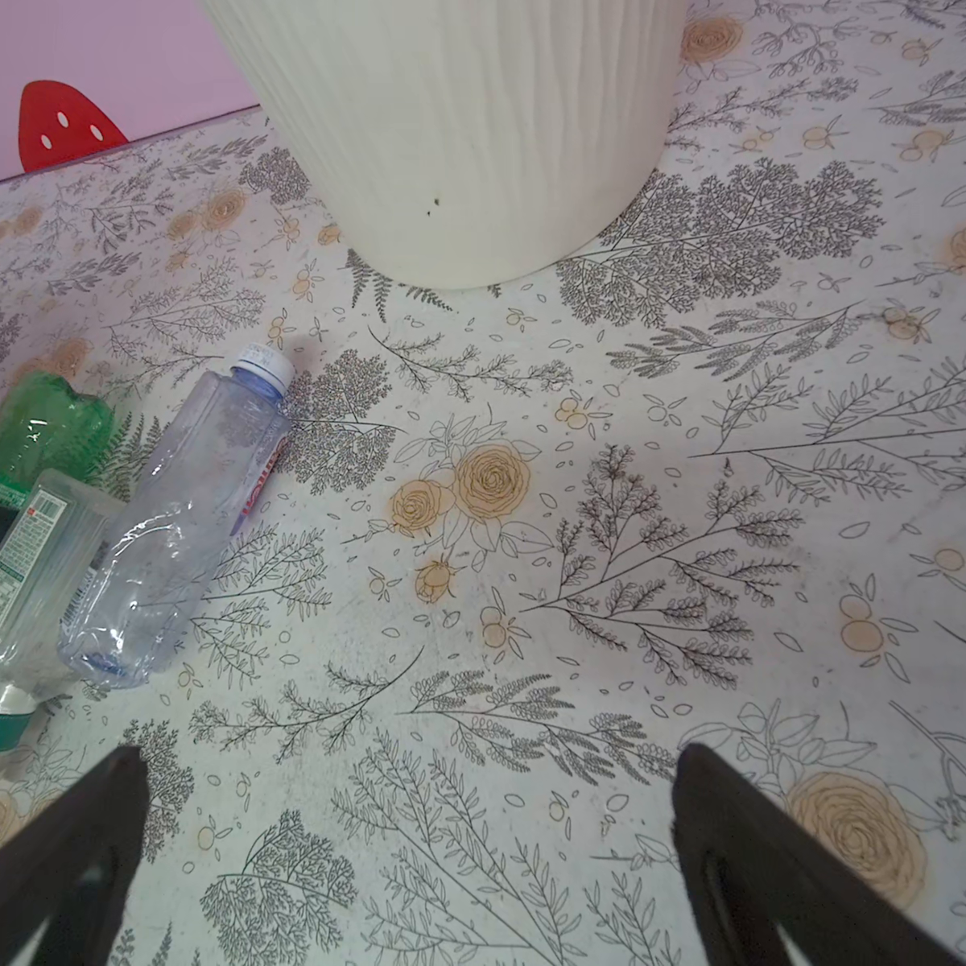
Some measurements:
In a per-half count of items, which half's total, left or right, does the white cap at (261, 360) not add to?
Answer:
right
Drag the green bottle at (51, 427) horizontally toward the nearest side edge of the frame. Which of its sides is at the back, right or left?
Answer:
right
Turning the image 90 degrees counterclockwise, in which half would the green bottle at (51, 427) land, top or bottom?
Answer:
bottom
